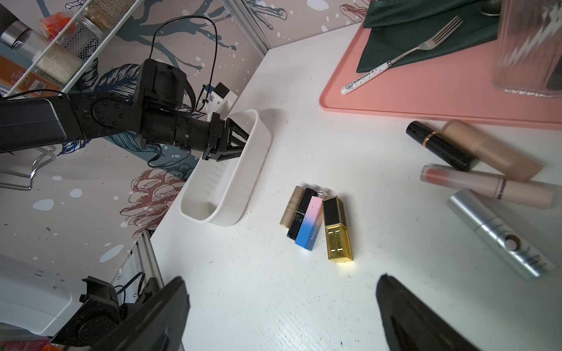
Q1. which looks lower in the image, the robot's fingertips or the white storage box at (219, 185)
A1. The robot's fingertips.

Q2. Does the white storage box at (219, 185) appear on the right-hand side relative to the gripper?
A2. No.

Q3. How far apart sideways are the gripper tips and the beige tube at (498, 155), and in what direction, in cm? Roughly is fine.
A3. Right by 21cm.

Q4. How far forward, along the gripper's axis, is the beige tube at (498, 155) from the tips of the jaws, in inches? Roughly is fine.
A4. Approximately 5in.

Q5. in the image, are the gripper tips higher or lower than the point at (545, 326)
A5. Higher.

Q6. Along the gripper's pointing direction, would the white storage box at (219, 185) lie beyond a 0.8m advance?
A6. No.

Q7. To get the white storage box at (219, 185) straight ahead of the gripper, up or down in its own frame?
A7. Down.

